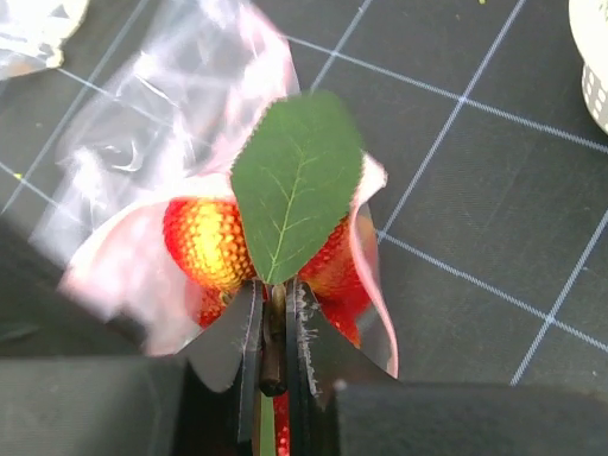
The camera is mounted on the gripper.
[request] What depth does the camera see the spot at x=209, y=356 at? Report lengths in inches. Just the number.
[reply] 3.3
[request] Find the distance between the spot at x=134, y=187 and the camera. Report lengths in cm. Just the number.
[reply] 37.5
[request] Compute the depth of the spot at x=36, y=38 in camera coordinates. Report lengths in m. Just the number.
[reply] 0.414
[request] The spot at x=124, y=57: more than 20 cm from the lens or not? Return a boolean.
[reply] true
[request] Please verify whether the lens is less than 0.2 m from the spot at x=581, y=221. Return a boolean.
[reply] false
